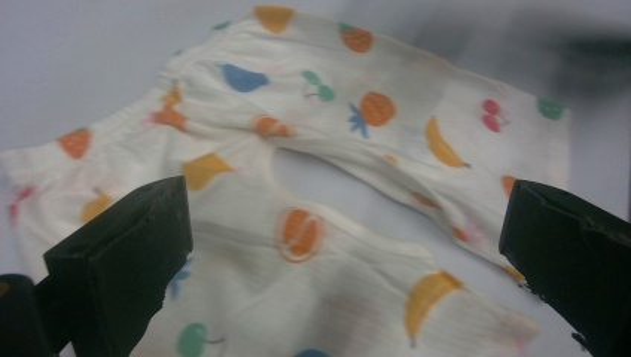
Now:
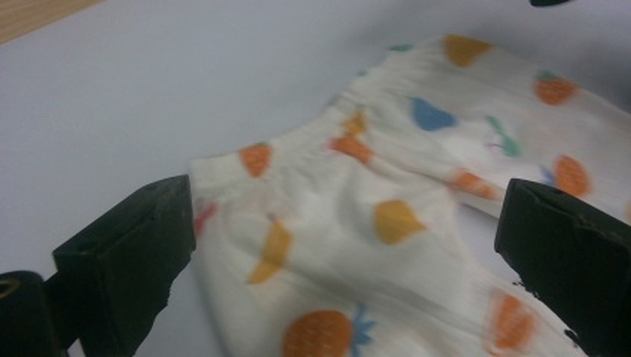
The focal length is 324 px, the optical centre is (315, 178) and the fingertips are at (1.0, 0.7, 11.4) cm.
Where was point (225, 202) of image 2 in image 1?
[47, 185]
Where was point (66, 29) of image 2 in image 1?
out of view
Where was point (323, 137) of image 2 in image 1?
[143, 113]
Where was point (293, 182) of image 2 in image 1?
[116, 156]
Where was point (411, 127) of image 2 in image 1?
[226, 90]
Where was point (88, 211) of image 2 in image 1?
out of view
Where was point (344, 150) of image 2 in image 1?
[163, 121]
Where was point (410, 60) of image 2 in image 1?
[229, 35]
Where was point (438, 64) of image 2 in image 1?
[255, 35]
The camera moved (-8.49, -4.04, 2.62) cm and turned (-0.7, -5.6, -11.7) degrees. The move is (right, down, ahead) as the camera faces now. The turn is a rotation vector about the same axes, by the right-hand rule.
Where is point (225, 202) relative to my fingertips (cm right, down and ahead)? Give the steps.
In image 1: (47, 185)
Lens distortion: small
Corrected for the turn = (47, 185) rotated by (0.7, 5.6, 11.7) degrees = (100, 133)
Parallax in x = 100 - 225 = -125 px
Pixels from centre = 100 - 315 = -215 px
Depth = (focal length · move right - pixels from centre · move ahead) / parallax = (324 · (-8.49) - (-215) · 2.62) / (-125) = (-2750.76 - (-563.3)) / (-125) = -2187.46 / (-125) = 17.5 cm
Right of the camera = (x - centre x) · depth / focal length = (225 - 315) · 17.5 / 324 = -4.9 cm
Down from the camera = (y - centre y) · depth / focal length = (202 - 178) · 17.5 / 324 = 1.3 cm
From the fingertips = (right, down, depth) - fingertips = (-4.9, 1.3, 17.5) - (1.0, 0.7, 11.4) = (-5.9, 0.6, 6.1) cm
Would the fingertips close on that exact spot? no
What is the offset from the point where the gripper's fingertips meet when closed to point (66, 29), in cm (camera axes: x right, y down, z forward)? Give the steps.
In image 1: out of view, so can't triangulate
Estimated depth ≈ 22.4 cm
Right of the camera ≈ -17.4 cm
Down from the camera ≈ -10.5 cm
From the fingertips = (right, down, depth) - fingertips = (-17.4, -10.5, 22.4) - (1.0, 0.7, 11.4) = (-18.4, -11.2, 11.0) cm
Would the fingertips close on that exact spot? no
